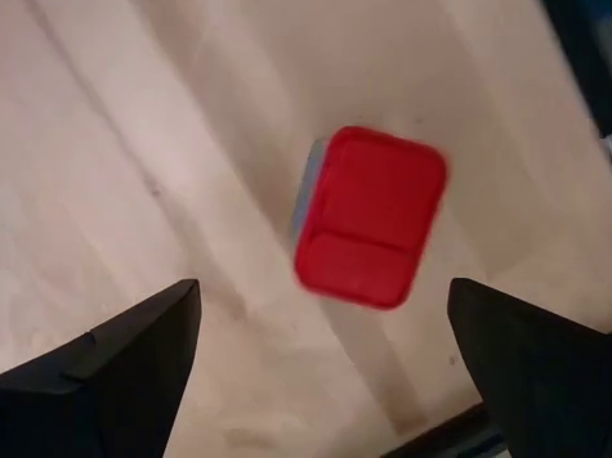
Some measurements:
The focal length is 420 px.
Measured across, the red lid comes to 44 millimetres.
